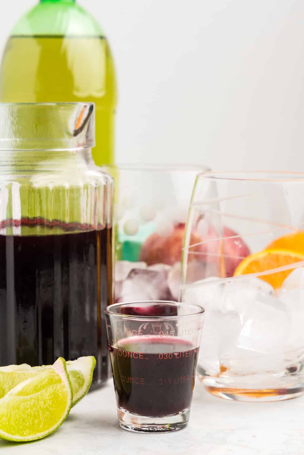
Measured from the camera, the farther of the clear drinking glass located at (x=150, y=228) and the lime wedge located at (x=80, y=376) is the clear drinking glass.
Depth comparison of the spot at (x=37, y=92) and the shot glass measuring cup located at (x=154, y=362): the farther is the spot at (x=37, y=92).
Along the camera's viewing axis, the spot at (x=279, y=227) is 19.3 inches out.
From where the picture was taken, the spot at (x=63, y=273) is about 19.6 inches away.
The camera is separated from the spot at (x=33, y=89) by 25.2 inches.
